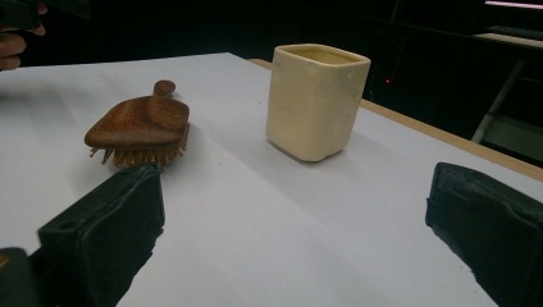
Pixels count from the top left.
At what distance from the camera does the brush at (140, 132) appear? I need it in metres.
That's 0.231 m.

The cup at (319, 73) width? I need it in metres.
Close to 0.096 m.

